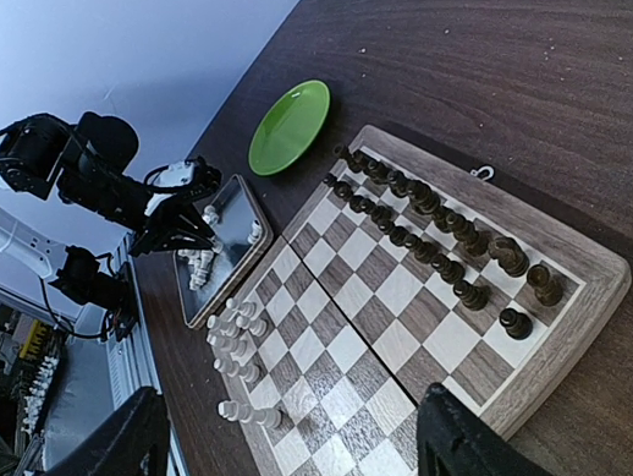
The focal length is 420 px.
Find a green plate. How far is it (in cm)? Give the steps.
Pixel: (292, 122)
Edge pixels: (250, 167), (328, 89)
Apparent size = sqrt((328 - 250)^2 + (167 - 89)^2) = 110 px
Real size ≈ 15.0 cm
Depth = focal length * real size / apparent size = 420 * 15.0 / 110 = 57.3 cm
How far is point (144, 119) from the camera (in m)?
0.84
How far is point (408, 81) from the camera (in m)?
0.43
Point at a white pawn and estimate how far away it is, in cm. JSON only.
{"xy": [257, 327], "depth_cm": 37.7}
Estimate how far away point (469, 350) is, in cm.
22.1
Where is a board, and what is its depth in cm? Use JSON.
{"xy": [425, 339], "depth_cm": 24.8}
